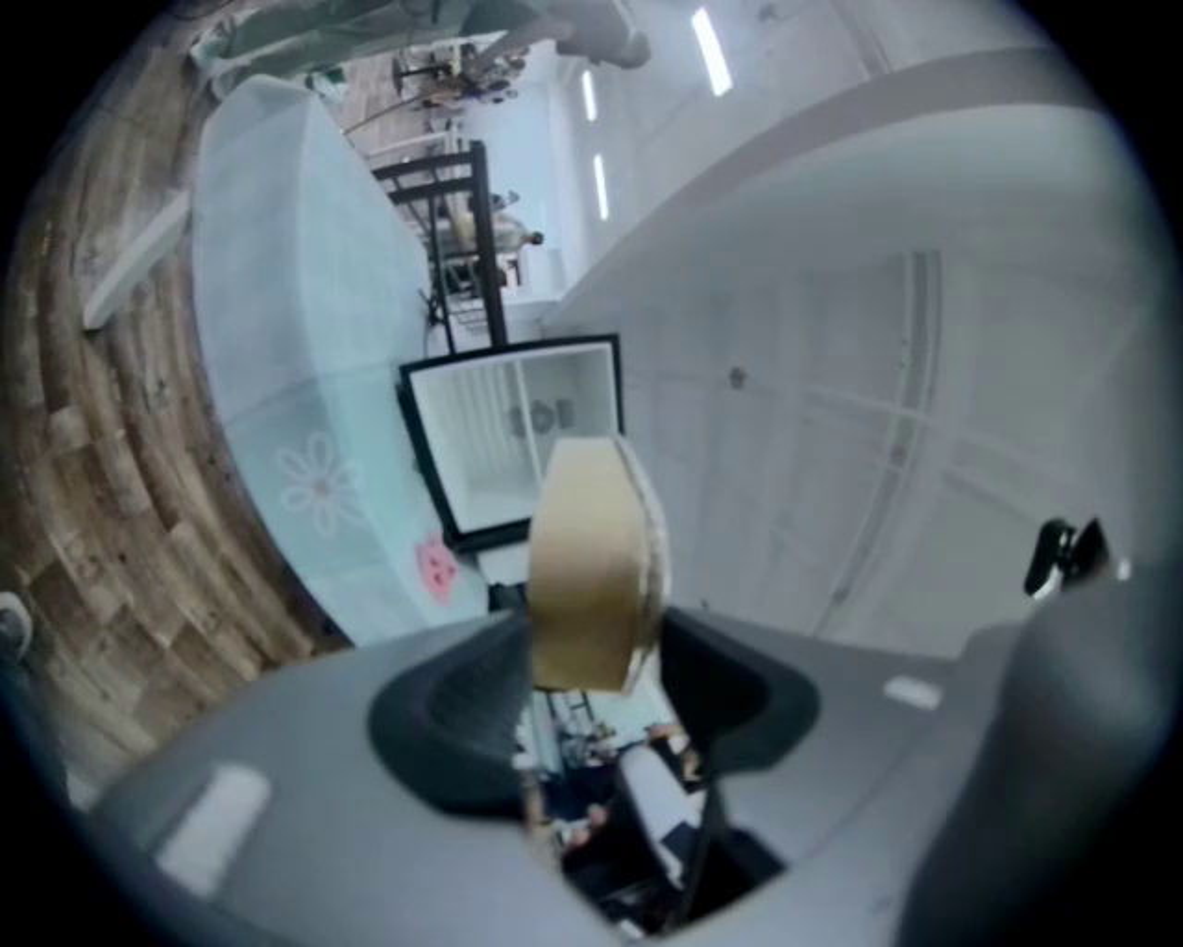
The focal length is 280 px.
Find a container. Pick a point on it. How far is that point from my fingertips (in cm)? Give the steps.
Where the fingertips would meet: pixel (612, 601), depth ≈ 11.0 cm
Container: pixel (592, 565), depth ≈ 9.2 cm
Forward = object depth - fingertip depth = 9.2 - 11.0 = -1.8 cm
Right of the fingertips ≈ -0.8 cm
Down from the fingertips ≈ -2.2 cm
Straight-line distance = √(forward² + right² + down²) = √((-1.8)² + (-0.8)² + (-2.2)²) = 3.0 cm
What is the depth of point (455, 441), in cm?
73.0
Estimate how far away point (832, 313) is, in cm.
156.7
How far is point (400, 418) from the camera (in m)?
0.487
